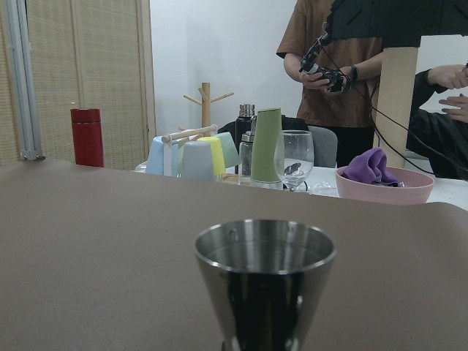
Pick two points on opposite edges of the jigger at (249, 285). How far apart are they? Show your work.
True size ≈ 5.5 cm
Endpoints: (206, 285), (323, 285)
Apparent size = 323 - 206 = 117 px
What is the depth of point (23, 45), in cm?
72.9
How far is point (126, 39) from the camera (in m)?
1.766
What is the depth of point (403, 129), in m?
1.031
